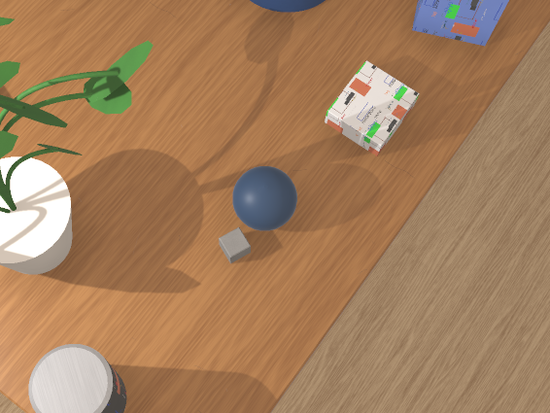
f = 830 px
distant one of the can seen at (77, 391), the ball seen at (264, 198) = the ball
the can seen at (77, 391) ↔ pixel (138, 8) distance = 19.0 inches
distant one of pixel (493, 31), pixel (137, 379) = pixel (493, 31)
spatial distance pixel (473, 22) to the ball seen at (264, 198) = 13.4 inches
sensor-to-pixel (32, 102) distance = 37.7 inches
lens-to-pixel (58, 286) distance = 34.9 inches
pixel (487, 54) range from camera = 39.7 inches
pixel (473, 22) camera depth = 38.3 inches
